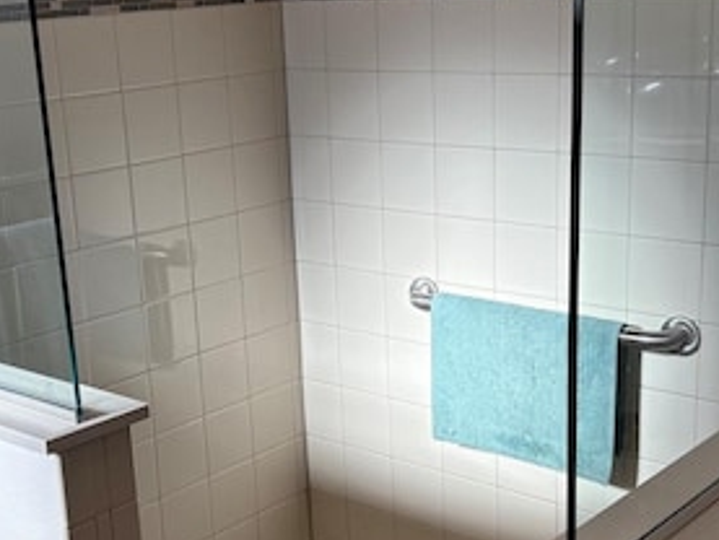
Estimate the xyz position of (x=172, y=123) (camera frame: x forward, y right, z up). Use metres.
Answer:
(2.55, -0.38, 0.30)

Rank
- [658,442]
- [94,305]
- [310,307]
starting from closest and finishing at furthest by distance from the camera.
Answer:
[658,442] < [94,305] < [310,307]

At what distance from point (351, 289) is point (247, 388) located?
1.06ft

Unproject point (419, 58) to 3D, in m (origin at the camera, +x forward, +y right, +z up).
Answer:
(2.55, 0.12, 0.42)

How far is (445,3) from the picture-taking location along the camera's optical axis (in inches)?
98.1

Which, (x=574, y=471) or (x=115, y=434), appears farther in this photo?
(x=115, y=434)

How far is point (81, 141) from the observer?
2394 mm

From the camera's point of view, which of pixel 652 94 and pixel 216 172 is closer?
pixel 652 94

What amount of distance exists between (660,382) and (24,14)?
0.84m

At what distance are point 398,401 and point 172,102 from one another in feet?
2.65

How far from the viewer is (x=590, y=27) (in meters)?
1.08

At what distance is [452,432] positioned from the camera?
8.45 feet

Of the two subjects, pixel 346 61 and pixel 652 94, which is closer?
pixel 652 94

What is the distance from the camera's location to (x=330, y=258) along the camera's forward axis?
281 cm

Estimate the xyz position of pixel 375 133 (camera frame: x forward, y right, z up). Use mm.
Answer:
(2656, 32, 284)

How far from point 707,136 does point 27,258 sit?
818mm

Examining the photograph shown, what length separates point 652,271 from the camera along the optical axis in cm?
132

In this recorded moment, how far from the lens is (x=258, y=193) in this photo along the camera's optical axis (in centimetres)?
276

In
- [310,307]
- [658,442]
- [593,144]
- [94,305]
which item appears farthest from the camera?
[310,307]

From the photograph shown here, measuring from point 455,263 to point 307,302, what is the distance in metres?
0.44

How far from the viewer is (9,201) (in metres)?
1.57

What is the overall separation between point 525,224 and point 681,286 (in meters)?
1.09

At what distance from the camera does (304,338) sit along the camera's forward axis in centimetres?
292
